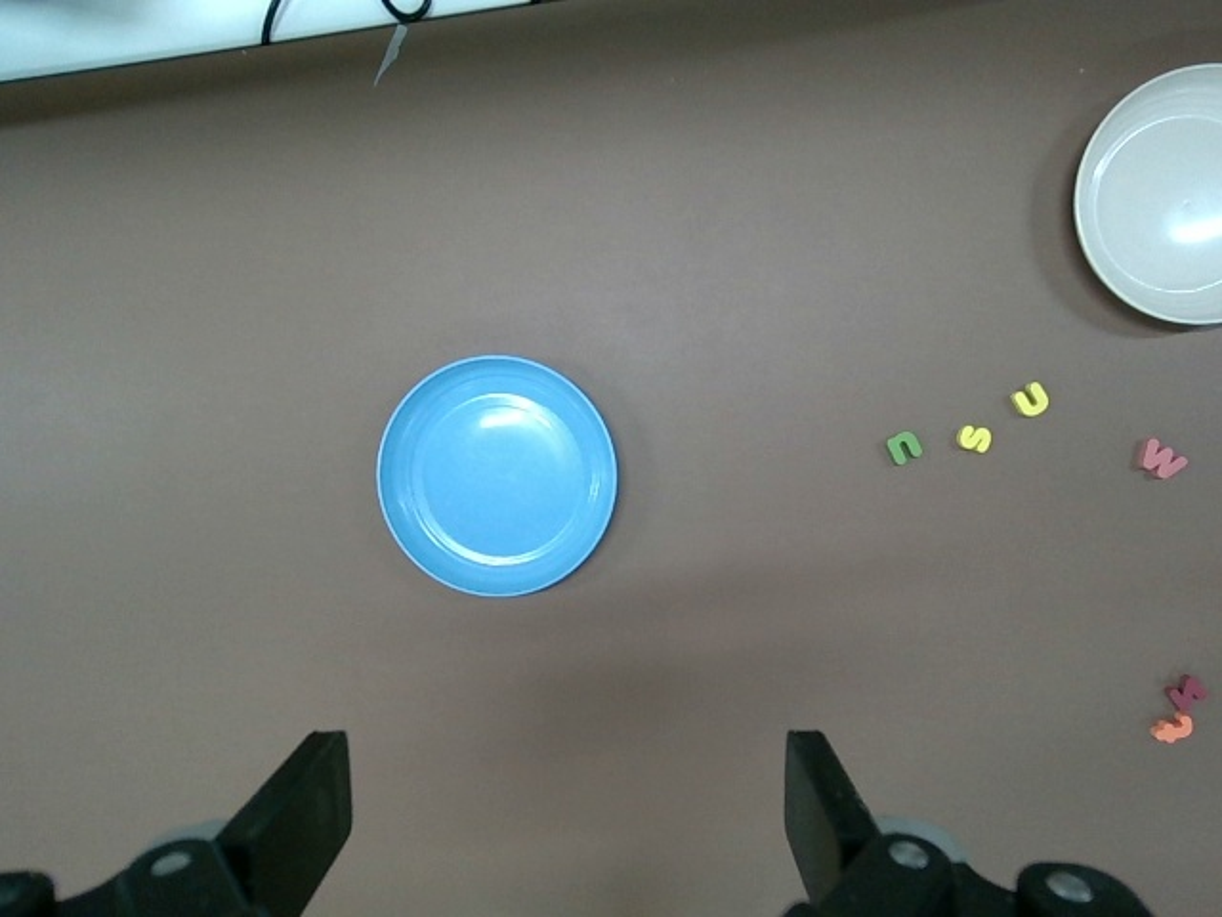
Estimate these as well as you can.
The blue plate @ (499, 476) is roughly eight inches across.
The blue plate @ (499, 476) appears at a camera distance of twenty-four inches.
